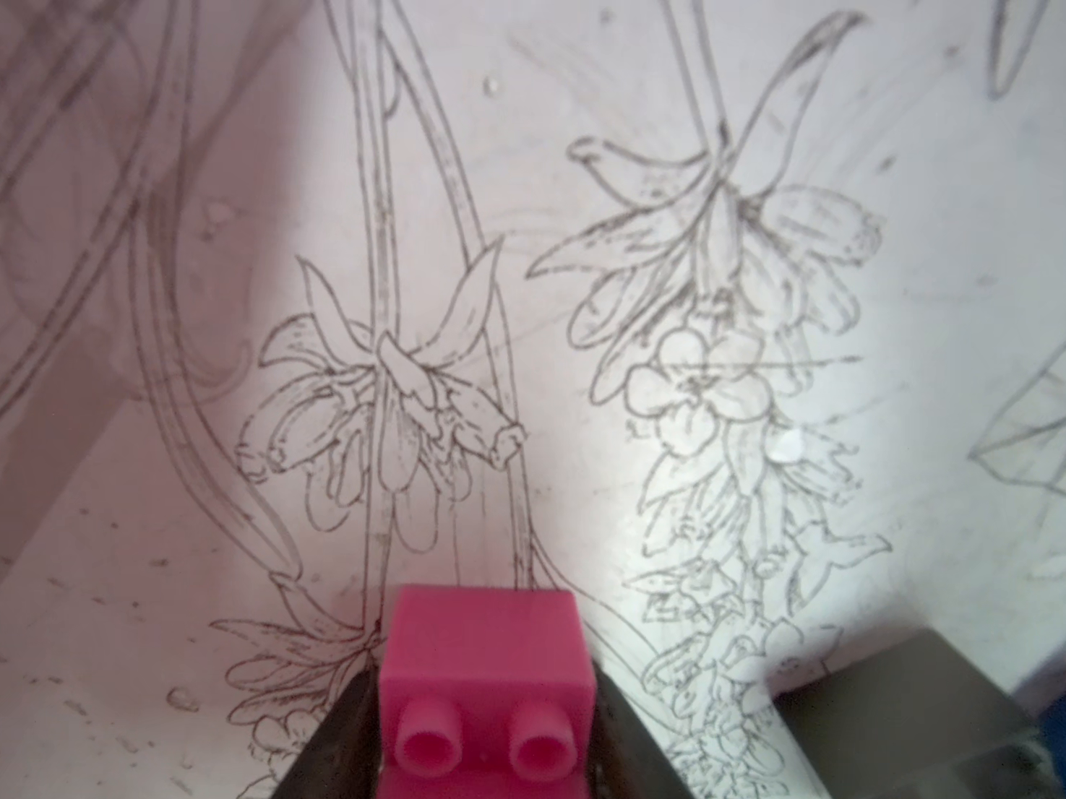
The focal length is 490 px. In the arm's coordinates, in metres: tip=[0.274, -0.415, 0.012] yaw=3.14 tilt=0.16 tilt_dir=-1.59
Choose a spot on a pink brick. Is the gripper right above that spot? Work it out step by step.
Pink brick: pixel (483, 644)
Going straight down, the gripper lands at: (486, 699)
Gap right in the image ≈ -0.001 m
Gap up in the image ≈ 0.022 m
Image right, in the arm's axes = (cos(yaw), sin(yaw)) = (cos(3.14), sin(3.14)) = (-1.000, 0.002)
Image up, in the arm's axes = (-sin(yaw), cos(yaw)) = (-0.002, -1.000)
Move = gap right × image right + gap up × image up = -0.001 × (-1.000, 0.002) + 0.022 × (-0.002, -1.000) = (0.001, -0.022) m
Goal = tip + move = (0.274, -0.415) + (0.001, -0.022) = (0.275, -0.437) m
Length of the move = √(0.001² + (-0.022)²) = 0.022 m
Lined up (within 0.02 m)? 0.022 ≥ 0.02, so no
